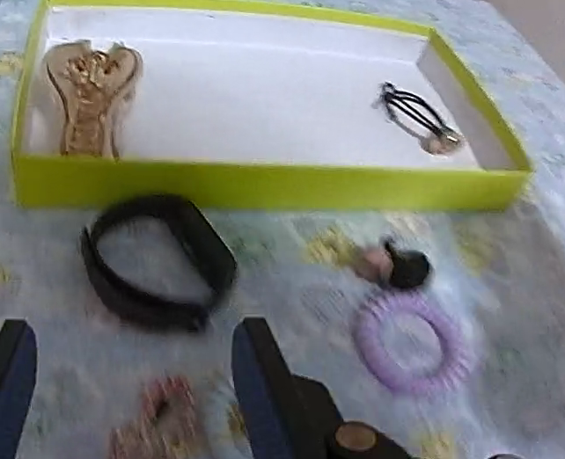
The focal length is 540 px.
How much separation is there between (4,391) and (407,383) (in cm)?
17.3

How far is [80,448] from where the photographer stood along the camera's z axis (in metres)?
0.17

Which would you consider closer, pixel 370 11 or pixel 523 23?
pixel 370 11

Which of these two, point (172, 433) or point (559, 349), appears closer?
point (172, 433)

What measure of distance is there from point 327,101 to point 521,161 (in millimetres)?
126

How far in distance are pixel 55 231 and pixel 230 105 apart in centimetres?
13.2

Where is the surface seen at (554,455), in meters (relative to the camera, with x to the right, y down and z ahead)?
(0.135, 0.104, 0.217)

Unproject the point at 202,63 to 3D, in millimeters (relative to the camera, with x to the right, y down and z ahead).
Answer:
(-47, -104, 325)

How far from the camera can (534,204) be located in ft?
1.08

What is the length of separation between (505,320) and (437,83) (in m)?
0.19

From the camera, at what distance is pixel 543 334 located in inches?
10.29

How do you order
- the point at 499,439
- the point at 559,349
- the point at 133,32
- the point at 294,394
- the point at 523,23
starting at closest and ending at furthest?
the point at 294,394, the point at 499,439, the point at 559,349, the point at 133,32, the point at 523,23

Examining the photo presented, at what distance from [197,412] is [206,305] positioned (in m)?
0.04

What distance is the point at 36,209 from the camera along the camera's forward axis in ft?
0.73

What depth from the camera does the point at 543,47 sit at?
49.88 inches

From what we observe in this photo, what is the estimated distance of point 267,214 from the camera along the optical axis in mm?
260

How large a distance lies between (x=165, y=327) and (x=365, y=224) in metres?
0.12

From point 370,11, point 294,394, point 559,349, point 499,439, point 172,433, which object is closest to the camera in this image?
point 294,394

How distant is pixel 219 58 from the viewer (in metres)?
0.33

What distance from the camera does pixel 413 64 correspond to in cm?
39.5

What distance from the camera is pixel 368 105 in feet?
1.12

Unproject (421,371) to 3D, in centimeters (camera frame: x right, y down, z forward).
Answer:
(6.3, 6.1, 22.7)

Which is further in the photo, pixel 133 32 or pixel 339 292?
pixel 133 32
